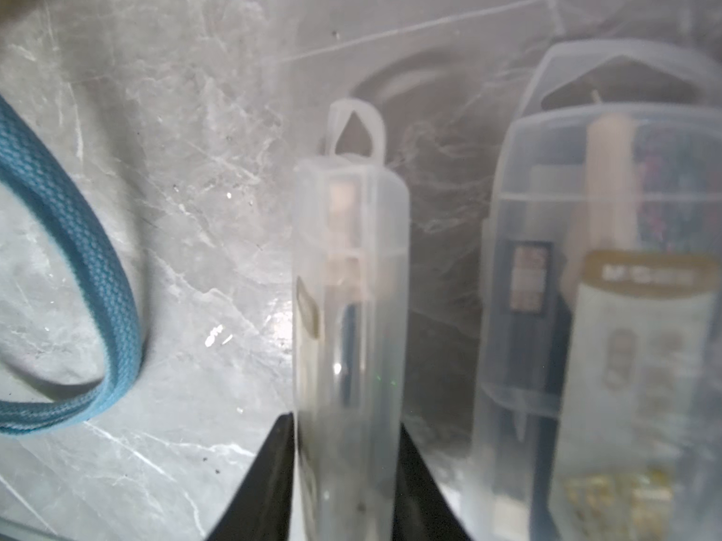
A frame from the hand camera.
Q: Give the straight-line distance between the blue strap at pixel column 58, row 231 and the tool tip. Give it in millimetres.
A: 100
